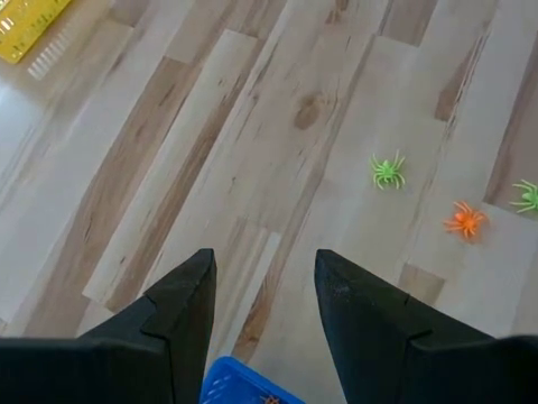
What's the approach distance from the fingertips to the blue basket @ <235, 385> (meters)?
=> 0.107 meters.
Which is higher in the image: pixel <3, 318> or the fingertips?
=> The fingertips.
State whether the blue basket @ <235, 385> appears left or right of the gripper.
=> Left.
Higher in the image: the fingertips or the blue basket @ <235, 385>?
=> The fingertips.
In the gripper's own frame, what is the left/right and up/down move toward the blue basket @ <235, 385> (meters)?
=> Left by 0.011 meters, down by 0.159 meters.
